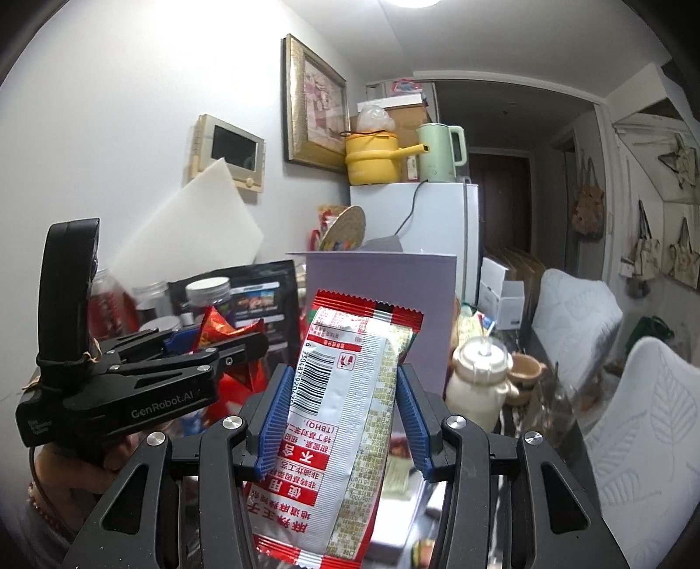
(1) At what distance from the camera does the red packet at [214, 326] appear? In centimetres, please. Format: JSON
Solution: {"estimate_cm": 19.5}
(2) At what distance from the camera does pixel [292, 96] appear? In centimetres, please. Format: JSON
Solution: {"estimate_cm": 68.6}
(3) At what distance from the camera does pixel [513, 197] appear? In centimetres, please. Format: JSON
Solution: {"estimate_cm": 313.5}
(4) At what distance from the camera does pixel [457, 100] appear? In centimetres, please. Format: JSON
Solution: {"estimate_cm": 164.5}
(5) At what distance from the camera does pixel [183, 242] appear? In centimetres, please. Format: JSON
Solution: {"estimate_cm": 44.5}
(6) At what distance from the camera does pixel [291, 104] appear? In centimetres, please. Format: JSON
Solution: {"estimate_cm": 69.4}
